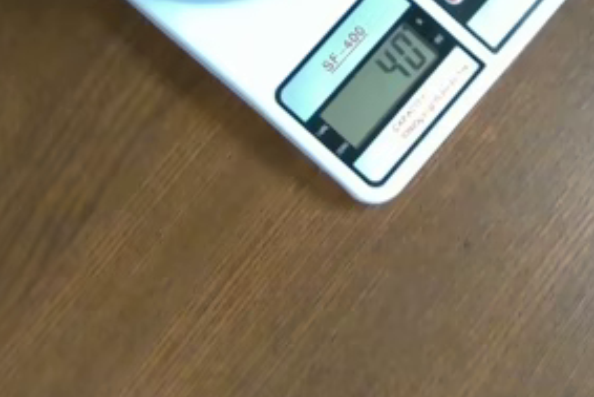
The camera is 28.3cm above the table.
